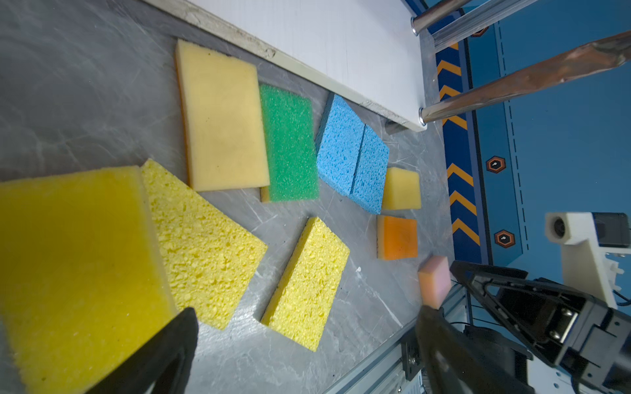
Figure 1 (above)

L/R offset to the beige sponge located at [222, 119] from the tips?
Left 3 inches

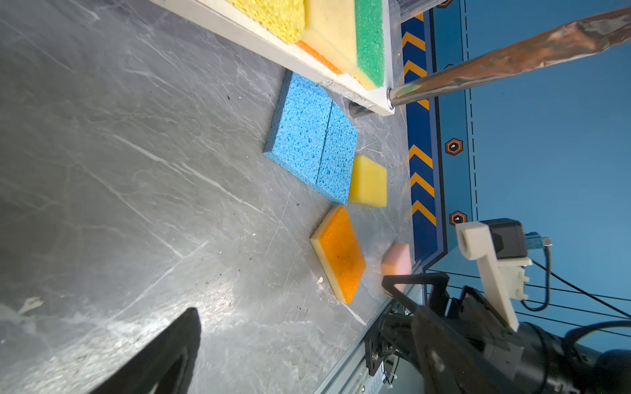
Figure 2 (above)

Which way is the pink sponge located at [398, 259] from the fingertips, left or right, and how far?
Right 8 inches

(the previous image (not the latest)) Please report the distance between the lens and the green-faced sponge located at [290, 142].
10 inches

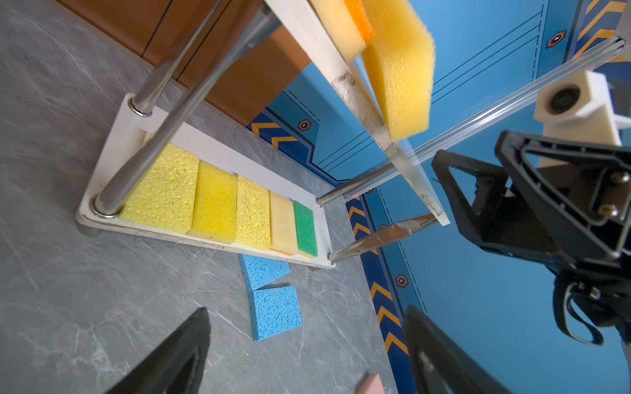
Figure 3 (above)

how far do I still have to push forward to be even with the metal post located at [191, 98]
4 inches

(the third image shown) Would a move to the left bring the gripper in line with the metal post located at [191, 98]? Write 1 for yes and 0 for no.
1

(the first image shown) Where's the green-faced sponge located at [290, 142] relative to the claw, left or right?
Left

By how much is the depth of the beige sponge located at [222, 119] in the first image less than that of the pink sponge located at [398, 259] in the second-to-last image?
11 inches

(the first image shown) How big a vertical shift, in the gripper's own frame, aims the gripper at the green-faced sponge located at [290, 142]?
Up 1 inch

